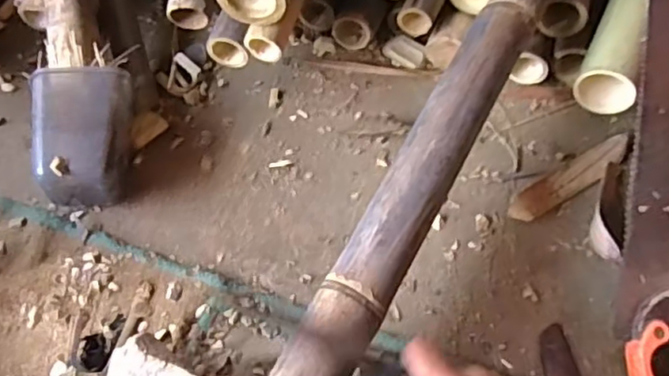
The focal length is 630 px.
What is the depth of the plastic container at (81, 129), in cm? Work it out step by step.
Edge pixels: (82, 67), (81, 208)
Physical size ≈ 15.9 cm
Size in the image = √((82 - 81)² + (208 - 67)²) = 141 px
Distance from the camera = focal length · physical size / size in the image = 630 · 15.9 / 141 = 71.0 cm
